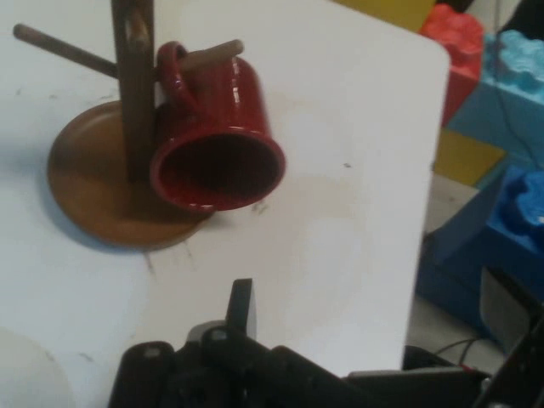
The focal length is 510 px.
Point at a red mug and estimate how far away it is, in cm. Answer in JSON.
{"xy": [218, 161], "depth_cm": 43.0}
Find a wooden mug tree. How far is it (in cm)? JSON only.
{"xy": [100, 155], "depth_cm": 43.9}
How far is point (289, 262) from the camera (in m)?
0.435
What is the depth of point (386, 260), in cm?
45.6
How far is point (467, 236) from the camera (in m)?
0.839
